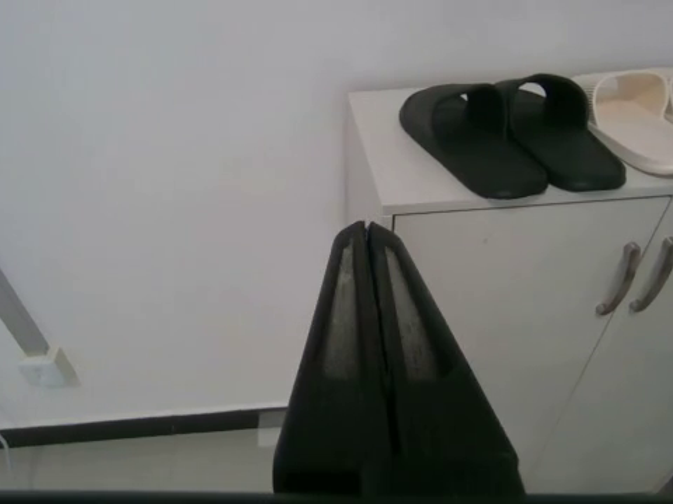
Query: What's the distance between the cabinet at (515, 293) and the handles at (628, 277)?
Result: 8.8 centimetres
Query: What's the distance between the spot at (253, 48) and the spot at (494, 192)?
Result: 28.7 centimetres
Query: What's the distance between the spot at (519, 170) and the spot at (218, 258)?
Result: 39.5 centimetres
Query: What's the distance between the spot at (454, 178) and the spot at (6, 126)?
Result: 45.2 centimetres
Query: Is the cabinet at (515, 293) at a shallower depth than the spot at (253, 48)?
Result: yep
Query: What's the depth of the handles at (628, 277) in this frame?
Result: 35.3 centimetres
